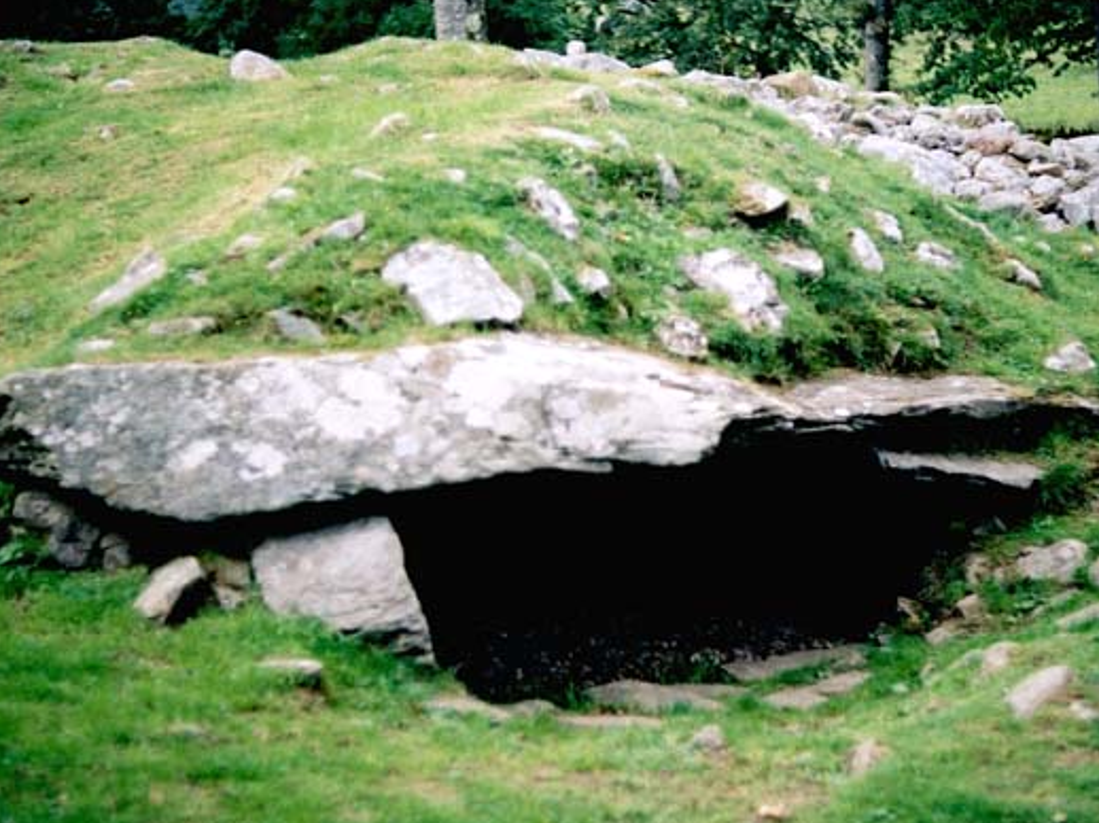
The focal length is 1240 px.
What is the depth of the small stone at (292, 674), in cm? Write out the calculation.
Opposite edges: (258, 662), (325, 684)
Actual span: about 42.7 cm
Span in pixels = sqrt((325 - 258)^2 + (684 - 662)^2) = 71 px
Depth = focal length * actual span / span in pixels = 1240 * 42.7 / 71 = 745.7 cm
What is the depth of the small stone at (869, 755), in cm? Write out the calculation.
Opposite edges: (878, 741), (848, 773)
Actual span: about 25.4 cm
Span in pixels = sqrt((878 - 848)^2 + (773 - 741)^2) = 44 px
Depth = focal length * actual span / span in pixels = 1240 * 25.4 / 44 = 715.8 cm
